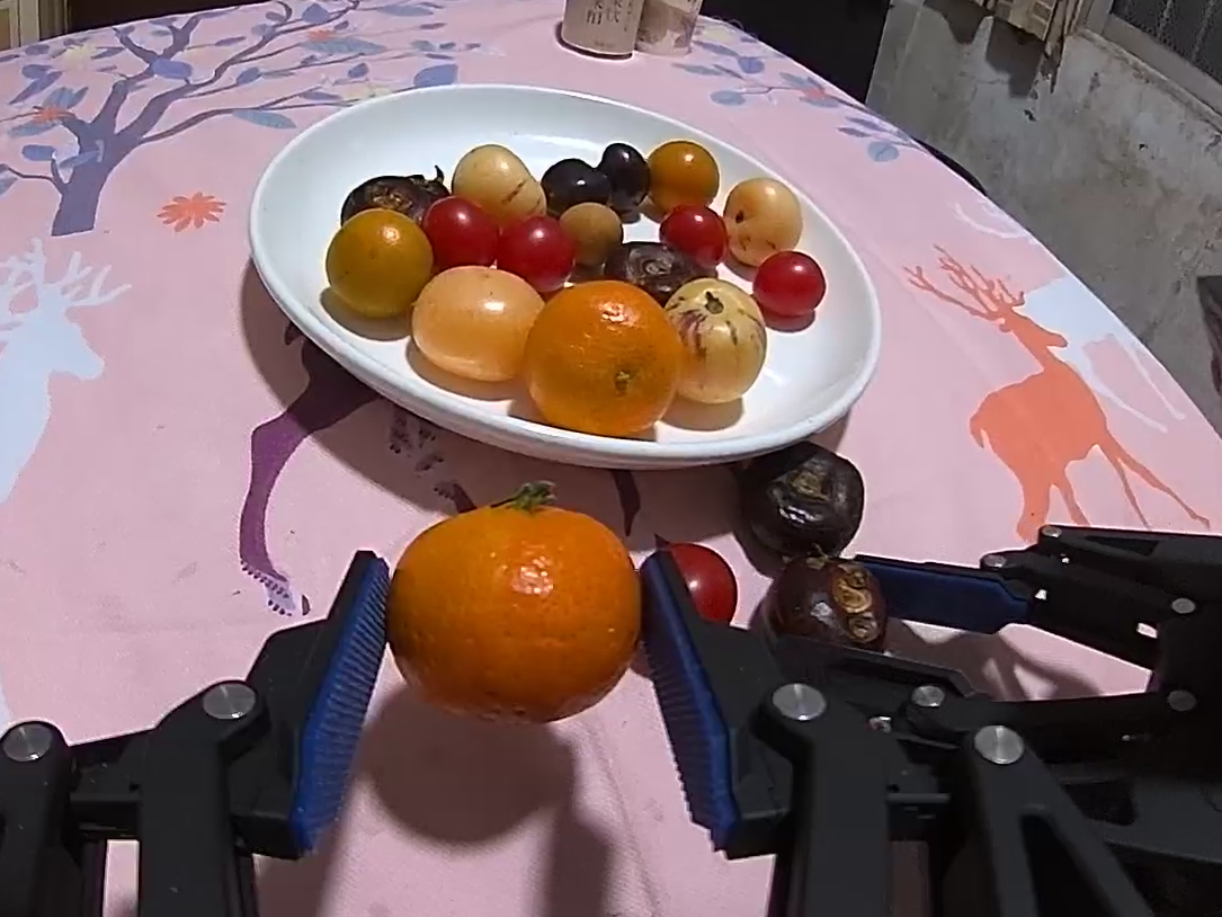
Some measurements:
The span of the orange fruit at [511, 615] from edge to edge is 0.04m.
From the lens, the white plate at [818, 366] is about 0.25m away.
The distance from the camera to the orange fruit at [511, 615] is 0.10m.
